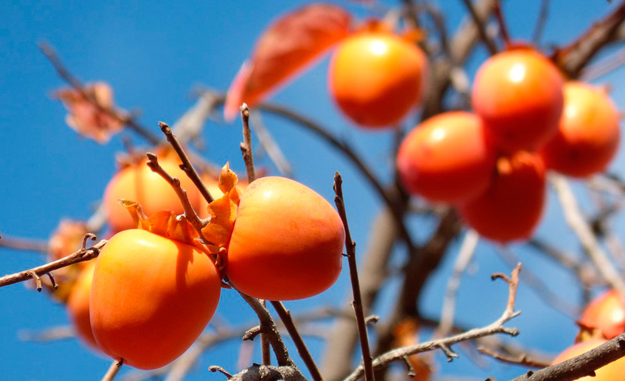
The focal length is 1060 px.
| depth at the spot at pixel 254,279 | 19.5 inches |
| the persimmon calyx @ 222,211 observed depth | 20.2 inches |
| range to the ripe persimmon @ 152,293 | 19.2 inches |
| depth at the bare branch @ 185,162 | 18.8 inches |
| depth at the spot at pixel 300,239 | 19.7 inches |
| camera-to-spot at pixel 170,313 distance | 19.2 inches |
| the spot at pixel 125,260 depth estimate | 19.3 inches |
